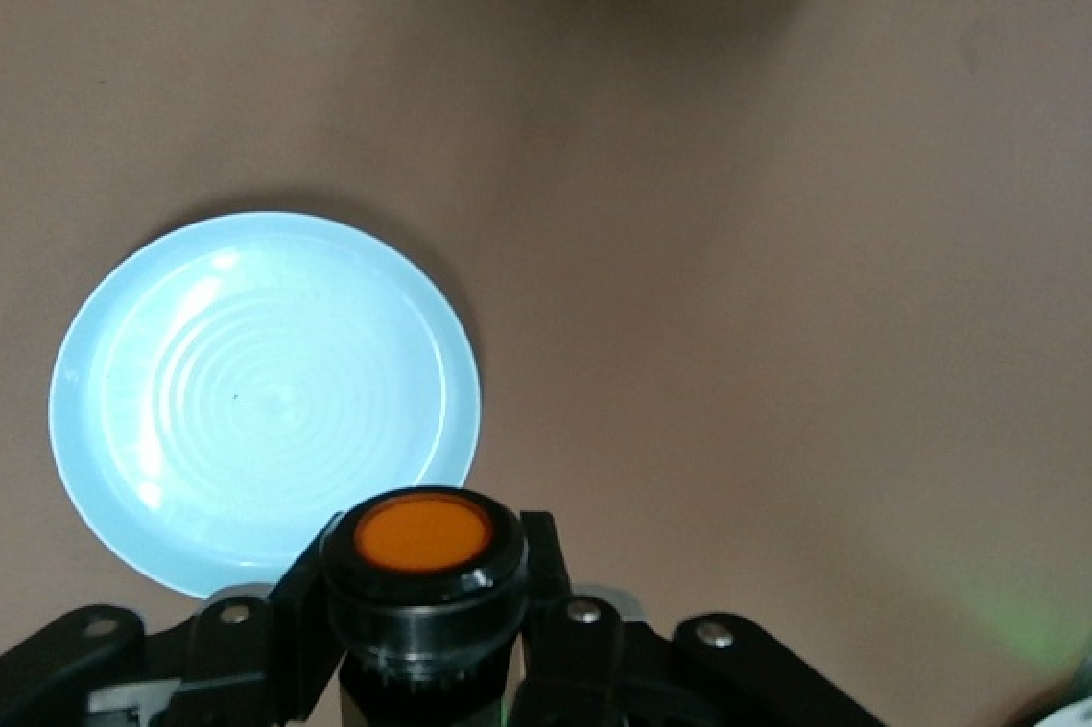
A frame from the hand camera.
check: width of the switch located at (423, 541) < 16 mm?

no

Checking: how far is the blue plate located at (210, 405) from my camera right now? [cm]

33.6 cm

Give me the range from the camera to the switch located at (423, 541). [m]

0.126 m

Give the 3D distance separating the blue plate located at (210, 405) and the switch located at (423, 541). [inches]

9.4 in

